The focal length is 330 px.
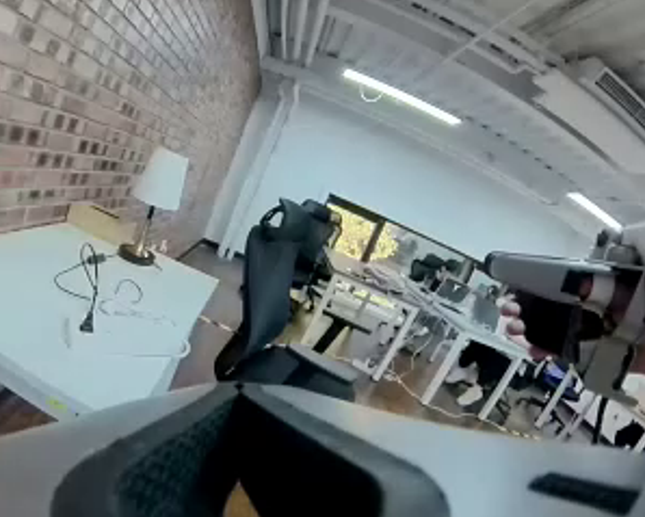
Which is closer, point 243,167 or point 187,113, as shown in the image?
point 187,113

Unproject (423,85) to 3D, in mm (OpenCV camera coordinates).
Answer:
(1212, -1907, 3465)

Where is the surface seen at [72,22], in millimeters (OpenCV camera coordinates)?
(-606, -613, 543)

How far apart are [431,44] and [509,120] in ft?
5.819

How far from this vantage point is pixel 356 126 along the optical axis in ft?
13.034

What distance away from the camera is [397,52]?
3010 millimetres

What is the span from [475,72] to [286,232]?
7.665ft

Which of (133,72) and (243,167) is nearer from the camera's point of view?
(133,72)

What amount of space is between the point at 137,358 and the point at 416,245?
4370mm

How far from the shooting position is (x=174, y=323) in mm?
717

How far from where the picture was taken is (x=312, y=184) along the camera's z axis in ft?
13.377

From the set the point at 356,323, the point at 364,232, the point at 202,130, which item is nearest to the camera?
the point at 356,323

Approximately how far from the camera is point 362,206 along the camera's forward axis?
4.240 m

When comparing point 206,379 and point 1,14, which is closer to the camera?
point 1,14

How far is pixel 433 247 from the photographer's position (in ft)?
15.112

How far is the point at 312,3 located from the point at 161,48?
1.590m

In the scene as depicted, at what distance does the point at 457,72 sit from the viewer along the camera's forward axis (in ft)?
9.788

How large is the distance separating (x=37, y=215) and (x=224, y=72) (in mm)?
1788

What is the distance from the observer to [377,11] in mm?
2190

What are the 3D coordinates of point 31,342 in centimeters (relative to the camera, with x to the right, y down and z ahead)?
(-47.5, 15.9, 40.3)

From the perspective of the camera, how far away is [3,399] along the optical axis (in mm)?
823

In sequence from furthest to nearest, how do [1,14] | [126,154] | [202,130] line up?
[202,130], [126,154], [1,14]

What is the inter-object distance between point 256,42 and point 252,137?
132.5 cm
